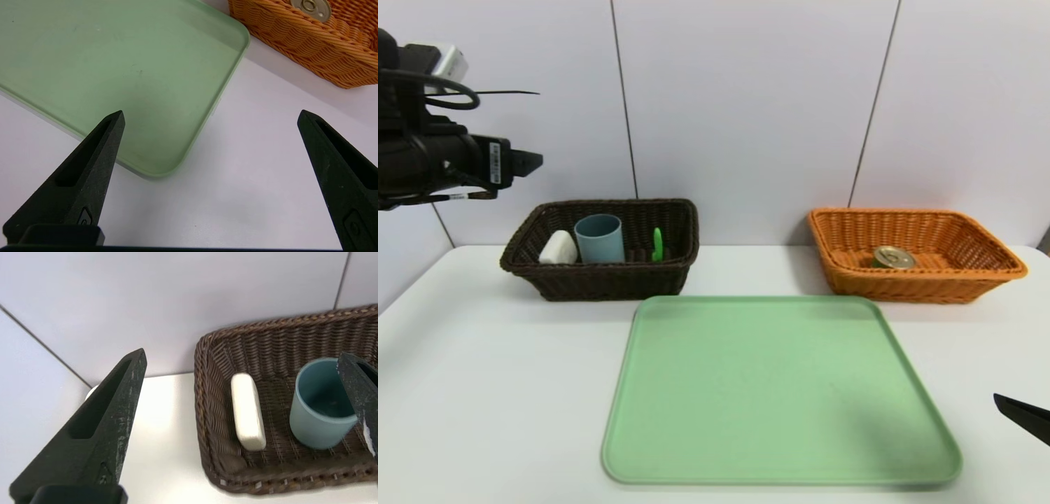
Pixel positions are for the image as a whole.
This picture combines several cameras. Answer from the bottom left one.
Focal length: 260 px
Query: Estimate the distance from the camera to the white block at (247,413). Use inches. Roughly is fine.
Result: I'd estimate 12 in.
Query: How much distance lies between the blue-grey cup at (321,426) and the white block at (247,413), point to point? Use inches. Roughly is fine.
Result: Best guess: 3 in.
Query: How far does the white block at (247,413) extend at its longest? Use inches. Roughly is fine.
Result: close to 4 in
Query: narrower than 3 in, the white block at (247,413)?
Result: Yes.
